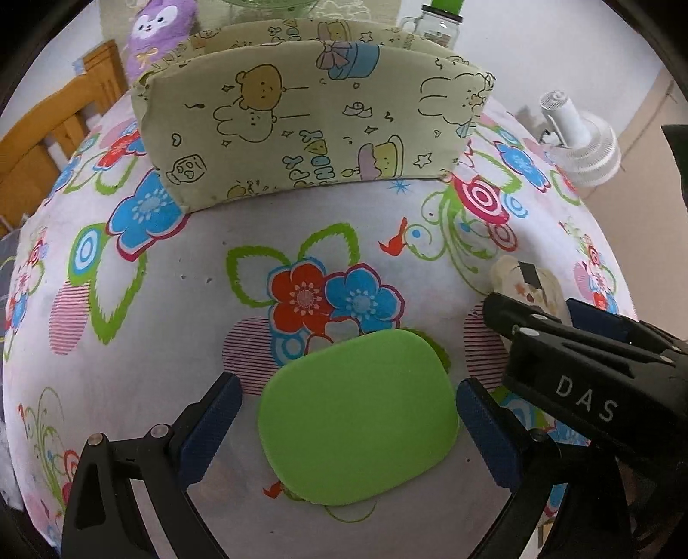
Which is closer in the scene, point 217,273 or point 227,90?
point 227,90

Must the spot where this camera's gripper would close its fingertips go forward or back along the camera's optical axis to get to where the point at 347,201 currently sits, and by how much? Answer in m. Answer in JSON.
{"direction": "forward", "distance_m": 0.030}

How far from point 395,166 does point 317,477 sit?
180 mm

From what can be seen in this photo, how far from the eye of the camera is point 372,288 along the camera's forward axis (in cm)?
13.9

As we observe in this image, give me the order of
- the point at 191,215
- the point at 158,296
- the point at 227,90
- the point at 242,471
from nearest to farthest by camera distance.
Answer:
the point at 227,90 → the point at 242,471 → the point at 158,296 → the point at 191,215

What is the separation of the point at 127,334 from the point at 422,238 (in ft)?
0.613

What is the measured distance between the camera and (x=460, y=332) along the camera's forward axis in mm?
136

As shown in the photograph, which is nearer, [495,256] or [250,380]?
[250,380]

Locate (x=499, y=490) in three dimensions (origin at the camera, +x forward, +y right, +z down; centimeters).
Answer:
(10.3, 8.7, 10.8)

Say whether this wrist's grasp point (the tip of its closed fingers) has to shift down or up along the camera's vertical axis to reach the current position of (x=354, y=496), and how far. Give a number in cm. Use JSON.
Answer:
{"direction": "down", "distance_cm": 5.1}

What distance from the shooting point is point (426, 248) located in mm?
155

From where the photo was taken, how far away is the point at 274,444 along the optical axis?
9.8 cm

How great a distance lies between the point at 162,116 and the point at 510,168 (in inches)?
11.79

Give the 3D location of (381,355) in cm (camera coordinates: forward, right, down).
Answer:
(11.8, 1.5, 2.5)

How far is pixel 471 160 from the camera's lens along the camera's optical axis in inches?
8.12

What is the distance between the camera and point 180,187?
118mm

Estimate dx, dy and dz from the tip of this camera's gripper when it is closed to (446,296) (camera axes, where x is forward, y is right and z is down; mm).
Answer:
(14, 57, -37)

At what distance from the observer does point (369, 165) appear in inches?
5.90

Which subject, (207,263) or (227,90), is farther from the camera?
(207,263)

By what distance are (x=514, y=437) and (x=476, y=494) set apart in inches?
2.96

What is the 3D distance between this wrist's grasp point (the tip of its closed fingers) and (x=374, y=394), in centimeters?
2.4

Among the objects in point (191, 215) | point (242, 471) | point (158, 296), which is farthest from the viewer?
point (191, 215)

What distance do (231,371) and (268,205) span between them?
10.1 centimetres

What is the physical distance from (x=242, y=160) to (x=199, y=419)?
4.86 inches

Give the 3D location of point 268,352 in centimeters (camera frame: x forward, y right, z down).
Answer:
(12.0, -3.7, 2.5)

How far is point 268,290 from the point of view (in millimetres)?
132

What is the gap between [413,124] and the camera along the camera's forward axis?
4.83 inches
